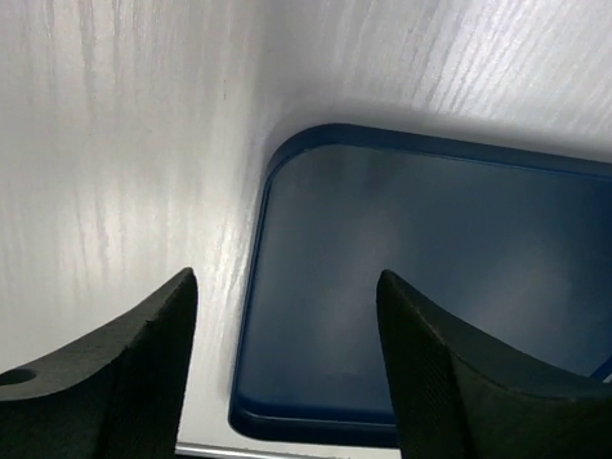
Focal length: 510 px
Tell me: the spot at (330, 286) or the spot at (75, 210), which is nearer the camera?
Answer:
spot at (75, 210)
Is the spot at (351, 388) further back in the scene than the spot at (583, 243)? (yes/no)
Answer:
Yes.
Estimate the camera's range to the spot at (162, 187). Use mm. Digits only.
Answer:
163
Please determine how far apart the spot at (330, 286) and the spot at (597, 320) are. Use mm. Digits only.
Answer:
118
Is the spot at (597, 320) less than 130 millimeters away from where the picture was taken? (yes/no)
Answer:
No.
